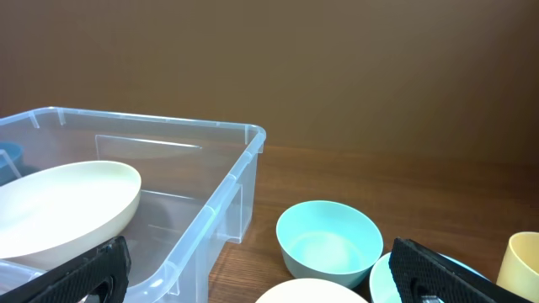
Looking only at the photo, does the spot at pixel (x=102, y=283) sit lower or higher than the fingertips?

In the photo, the spot at pixel (x=102, y=283) appears lower than the fingertips.

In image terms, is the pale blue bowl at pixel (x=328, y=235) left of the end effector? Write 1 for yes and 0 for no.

0

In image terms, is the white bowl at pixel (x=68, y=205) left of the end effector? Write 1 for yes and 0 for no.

1

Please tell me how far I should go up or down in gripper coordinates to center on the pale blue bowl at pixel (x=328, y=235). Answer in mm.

Move 182 mm down.

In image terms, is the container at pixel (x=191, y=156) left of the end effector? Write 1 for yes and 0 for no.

1

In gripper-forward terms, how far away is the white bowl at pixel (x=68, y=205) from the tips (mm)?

242 mm more.

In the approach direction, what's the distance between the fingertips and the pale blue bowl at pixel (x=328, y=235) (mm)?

Approx. 213 mm.

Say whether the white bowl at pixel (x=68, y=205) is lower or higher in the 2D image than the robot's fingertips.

In the 2D image, the white bowl at pixel (x=68, y=205) appears higher than the robot's fingertips.

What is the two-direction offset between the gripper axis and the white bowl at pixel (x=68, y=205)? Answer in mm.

You'd move 282 mm left and 159 mm down.

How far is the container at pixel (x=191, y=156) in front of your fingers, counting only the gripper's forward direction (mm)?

295 mm forward.

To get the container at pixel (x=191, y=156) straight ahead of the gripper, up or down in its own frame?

It's down in the gripper's frame.

